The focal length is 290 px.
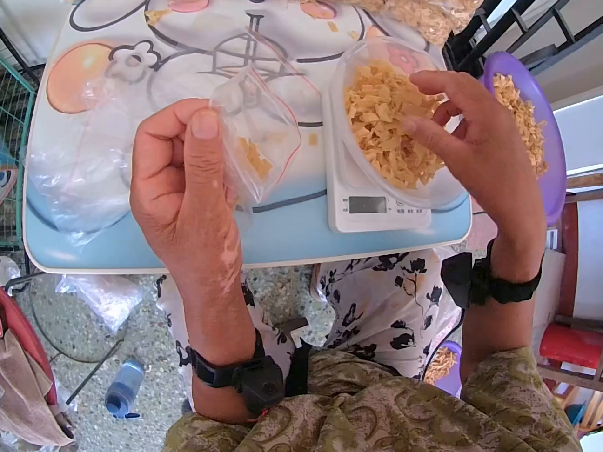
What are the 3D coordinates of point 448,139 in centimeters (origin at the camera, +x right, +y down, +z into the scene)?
(11.5, -6.5, 19.4)

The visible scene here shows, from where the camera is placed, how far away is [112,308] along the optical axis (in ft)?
1.94

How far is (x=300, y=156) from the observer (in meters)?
0.29

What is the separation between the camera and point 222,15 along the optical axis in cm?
27.1

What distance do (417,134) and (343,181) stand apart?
96mm

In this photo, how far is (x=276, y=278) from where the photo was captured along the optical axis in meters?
0.82

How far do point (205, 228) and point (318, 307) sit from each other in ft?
2.44

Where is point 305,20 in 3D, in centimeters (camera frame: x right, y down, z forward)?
(0.8, -26.9, 30.6)

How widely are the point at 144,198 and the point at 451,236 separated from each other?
38.0 centimetres

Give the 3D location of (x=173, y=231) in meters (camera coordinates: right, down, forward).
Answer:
(-0.073, 0.004, 0.153)

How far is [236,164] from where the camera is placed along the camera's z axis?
164mm

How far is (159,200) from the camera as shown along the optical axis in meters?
0.15

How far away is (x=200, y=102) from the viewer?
13.9 centimetres

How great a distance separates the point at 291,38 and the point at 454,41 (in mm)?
1364

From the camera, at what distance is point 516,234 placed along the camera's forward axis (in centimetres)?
17.6

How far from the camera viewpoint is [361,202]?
0.30m
